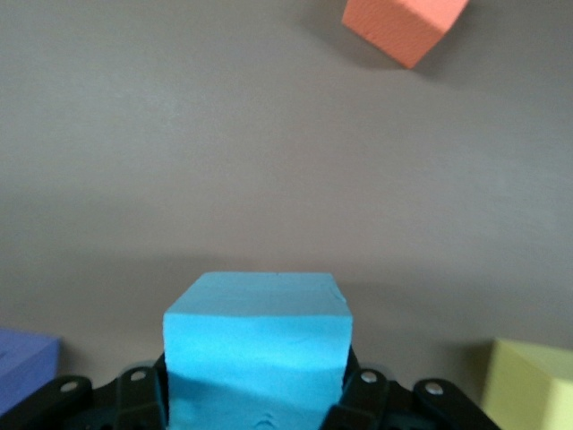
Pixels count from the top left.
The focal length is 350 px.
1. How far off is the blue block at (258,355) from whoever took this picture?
11.4 centimetres.
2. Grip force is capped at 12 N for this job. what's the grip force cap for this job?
12 N
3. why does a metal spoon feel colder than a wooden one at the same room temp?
Metal conducts heat away from your hand faster than wood does.
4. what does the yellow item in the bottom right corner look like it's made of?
looks like foam
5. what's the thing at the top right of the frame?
an orange block
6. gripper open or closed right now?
It looks closed on the light blue item between its fingers.
